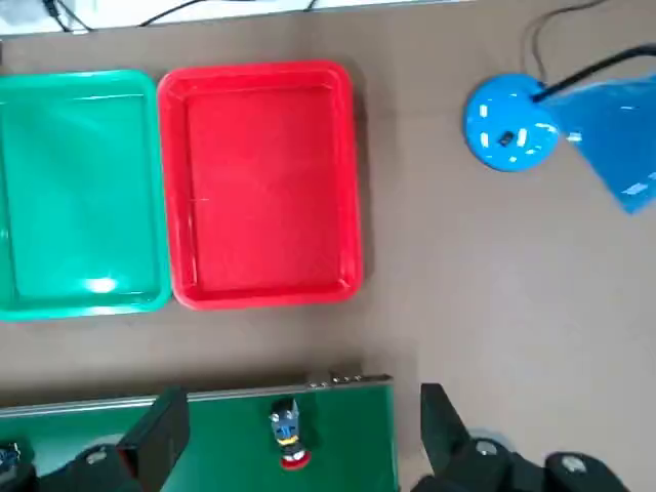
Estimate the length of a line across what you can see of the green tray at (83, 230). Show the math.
Physical size: about 32.7 cm
Edges: (74, 74), (85, 313)
Size in pixels = sqrt((85 - 74)^2 + (313 - 74)^2) = 239 px
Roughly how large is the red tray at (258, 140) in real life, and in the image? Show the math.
Physical size: about 32.8 cm
Edges: (253, 64), (267, 305)
Size in pixels = sqrt((267 - 253)^2 + (305 - 64)^2) = 241 px
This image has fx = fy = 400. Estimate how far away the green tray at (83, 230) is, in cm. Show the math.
Depth = focal length * physical size / size in pixels = 400 * 32.7 / 239 = 54.7 cm
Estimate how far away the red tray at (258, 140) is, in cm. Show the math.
Depth = focal length * physical size / size in pixels = 400 * 32.8 / 241 = 54.4 cm
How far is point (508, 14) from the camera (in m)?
0.572
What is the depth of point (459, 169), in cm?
57.9
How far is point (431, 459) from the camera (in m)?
0.125
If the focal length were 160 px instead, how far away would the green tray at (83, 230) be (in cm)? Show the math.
Depth = focal length * physical size / size in pixels = 160 * 32.7 / 239 = 21.9 cm
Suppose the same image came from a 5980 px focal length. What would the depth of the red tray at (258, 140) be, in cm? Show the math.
Depth = focal length * physical size / size in pixels = 5980 * 32.8 / 241 = 813.9 cm
